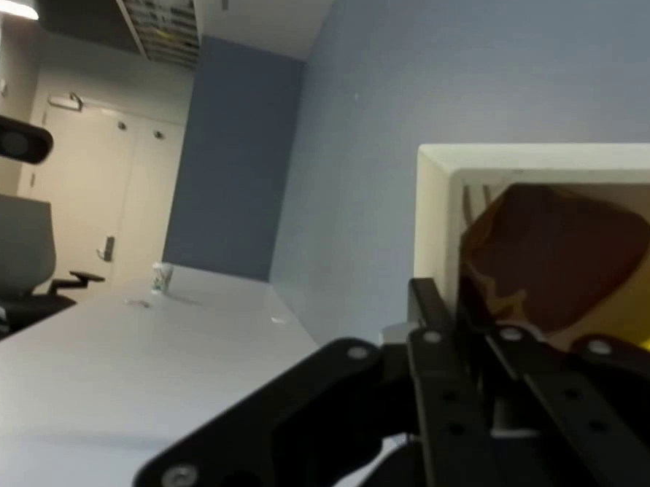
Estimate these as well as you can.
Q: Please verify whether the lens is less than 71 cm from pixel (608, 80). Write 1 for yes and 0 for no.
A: 1
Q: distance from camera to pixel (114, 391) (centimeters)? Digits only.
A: 91.1
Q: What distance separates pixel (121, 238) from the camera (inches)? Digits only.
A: 196.8
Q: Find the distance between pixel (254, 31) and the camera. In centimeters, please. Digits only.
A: 225.7
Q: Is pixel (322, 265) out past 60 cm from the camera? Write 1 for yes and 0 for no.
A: 1
